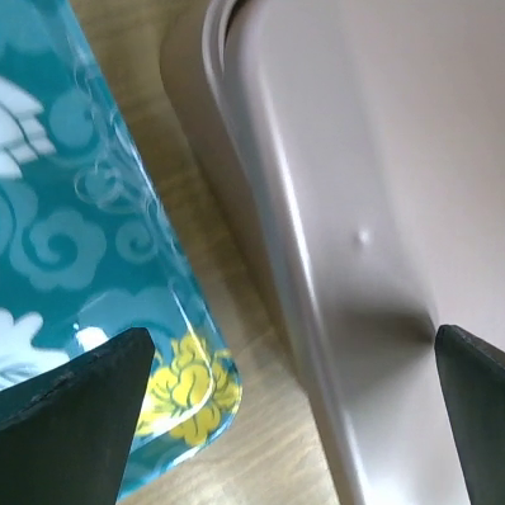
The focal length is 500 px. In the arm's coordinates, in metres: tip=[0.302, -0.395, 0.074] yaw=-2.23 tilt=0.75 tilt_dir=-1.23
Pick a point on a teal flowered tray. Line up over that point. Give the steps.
Teal flowered tray: pixel (34, 248)
Where the gripper would land: (291, 339)
Gap right in the picture ≈ -0.067 m
Gap up in the picture ≈ 0.024 m
Picture right, in the arm's axes = (cos(yaw), sin(yaw)) = (cos(-2.23), sin(-2.23)) = (-0.612, -0.790)
Picture up, in the arm's axes = (-sin(yaw), cos(yaw)) = (0.790, -0.612)
Move = gap right · picture right + gap up · picture up = -0.067 · (-0.612, -0.790) + 0.024 · (0.790, -0.612) = (0.060, 0.038) m
Target = tip + move = (0.302, -0.395) + (0.060, 0.038) = (0.362, -0.357) m
Distance to move = √(0.060² + 0.038²) = 0.071 m
Already lined up (within 0.02 m)? 0.071 ≥ 0.02, so no
